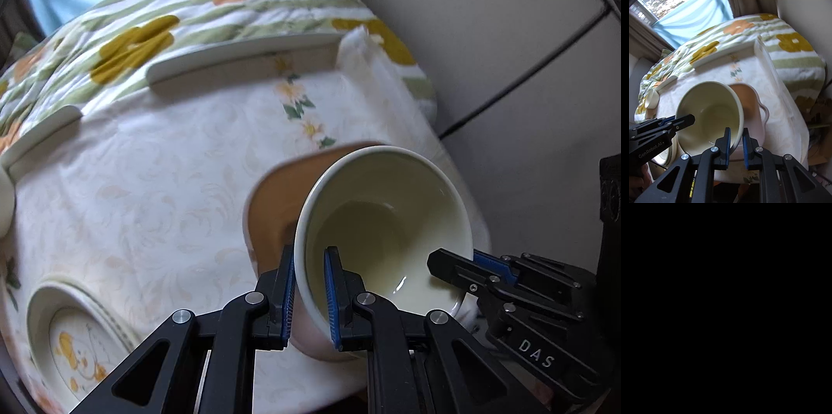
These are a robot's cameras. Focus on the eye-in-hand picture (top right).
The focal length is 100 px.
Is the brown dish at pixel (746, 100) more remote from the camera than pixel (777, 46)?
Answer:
No.
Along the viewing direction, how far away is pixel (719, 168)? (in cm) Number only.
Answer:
6.2
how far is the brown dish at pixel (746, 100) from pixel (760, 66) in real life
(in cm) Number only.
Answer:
12.7
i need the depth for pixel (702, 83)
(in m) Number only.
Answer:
0.128
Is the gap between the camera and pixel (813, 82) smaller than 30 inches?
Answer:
Yes.
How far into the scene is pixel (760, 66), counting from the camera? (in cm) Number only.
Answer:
24.8
